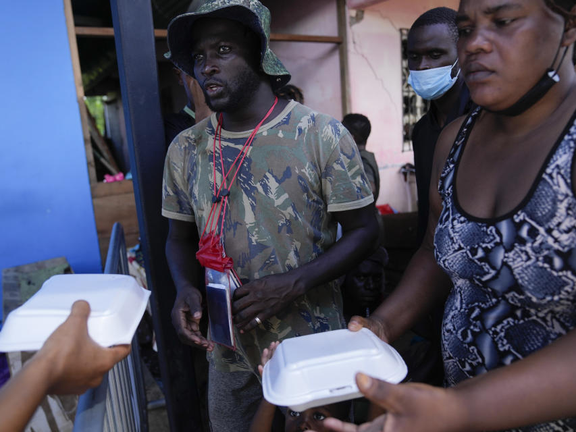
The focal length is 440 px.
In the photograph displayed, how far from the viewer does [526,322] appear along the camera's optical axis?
3.44ft

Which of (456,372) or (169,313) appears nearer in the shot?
(456,372)

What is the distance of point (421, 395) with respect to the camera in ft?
2.71

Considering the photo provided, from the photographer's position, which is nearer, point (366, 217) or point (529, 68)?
point (529, 68)

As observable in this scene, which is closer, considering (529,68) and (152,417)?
(529,68)

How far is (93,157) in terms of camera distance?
181 inches

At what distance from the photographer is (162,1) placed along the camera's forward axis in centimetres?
636

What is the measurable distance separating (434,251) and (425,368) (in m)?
1.60

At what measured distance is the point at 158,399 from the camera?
3327 millimetres

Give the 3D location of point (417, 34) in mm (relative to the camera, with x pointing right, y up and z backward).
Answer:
(763, 1066, -2583)

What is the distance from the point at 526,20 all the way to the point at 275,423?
155 centimetres

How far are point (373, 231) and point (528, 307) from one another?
2.70 ft

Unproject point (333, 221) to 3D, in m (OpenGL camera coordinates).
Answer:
(0.20, -0.02, -1.90)

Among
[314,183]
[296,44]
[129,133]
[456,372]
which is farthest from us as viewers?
[296,44]

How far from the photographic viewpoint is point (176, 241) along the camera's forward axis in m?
2.03

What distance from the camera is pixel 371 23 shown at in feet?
21.1

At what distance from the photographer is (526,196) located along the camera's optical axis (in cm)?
100

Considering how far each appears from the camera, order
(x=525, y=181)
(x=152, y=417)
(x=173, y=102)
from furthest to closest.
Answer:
(x=173, y=102)
(x=152, y=417)
(x=525, y=181)

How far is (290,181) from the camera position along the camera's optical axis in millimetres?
1726

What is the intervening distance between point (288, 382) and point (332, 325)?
0.86 metres

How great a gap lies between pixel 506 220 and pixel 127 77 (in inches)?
70.8

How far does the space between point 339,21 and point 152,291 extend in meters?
5.22

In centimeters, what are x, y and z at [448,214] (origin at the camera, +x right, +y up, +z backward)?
(44, 0, -121)
